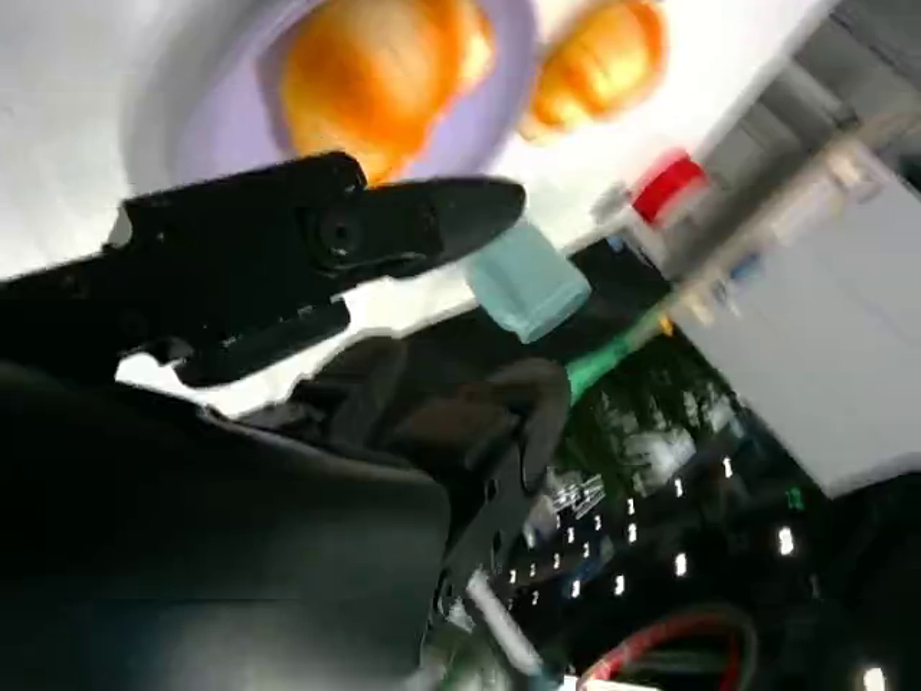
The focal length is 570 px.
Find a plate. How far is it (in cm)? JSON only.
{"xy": [235, 133], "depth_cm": 23.2}
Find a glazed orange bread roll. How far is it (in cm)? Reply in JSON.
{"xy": [376, 68], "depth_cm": 21.0}
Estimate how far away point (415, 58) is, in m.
0.215
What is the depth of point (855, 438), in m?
2.103
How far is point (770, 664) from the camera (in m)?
3.533
